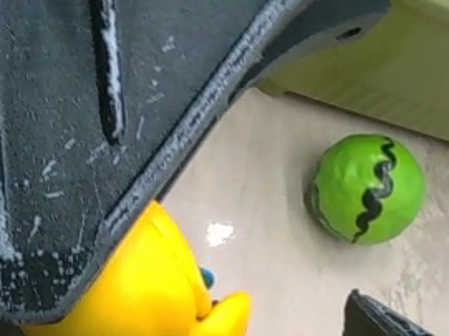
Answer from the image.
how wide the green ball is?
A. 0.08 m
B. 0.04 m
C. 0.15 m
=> A
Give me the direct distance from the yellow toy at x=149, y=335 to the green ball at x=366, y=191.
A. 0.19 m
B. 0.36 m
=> B
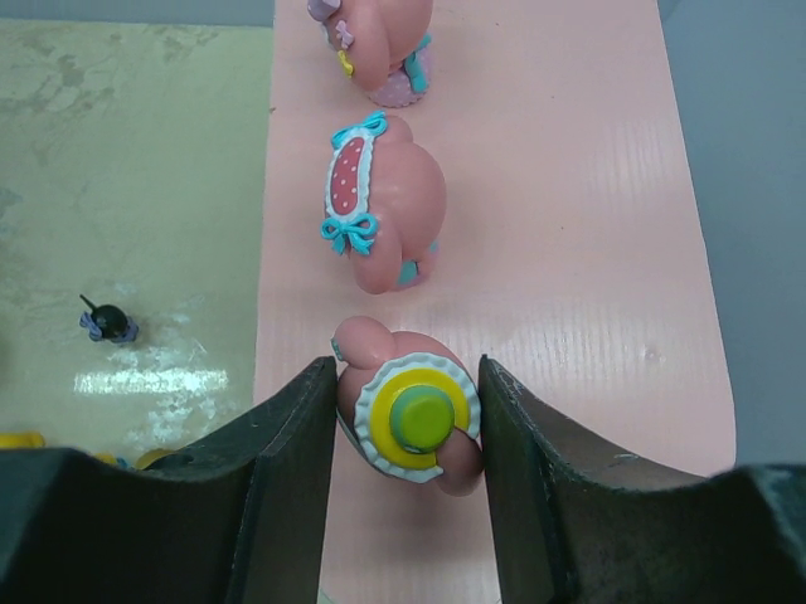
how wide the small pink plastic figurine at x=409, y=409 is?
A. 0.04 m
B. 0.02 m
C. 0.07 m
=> A
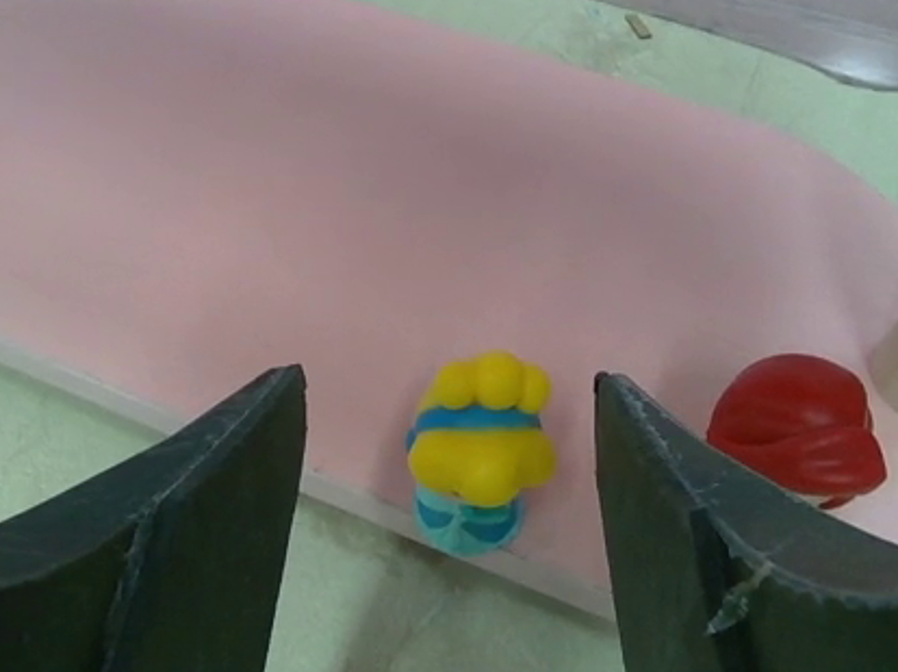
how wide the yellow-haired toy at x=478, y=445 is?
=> 0.03 m.
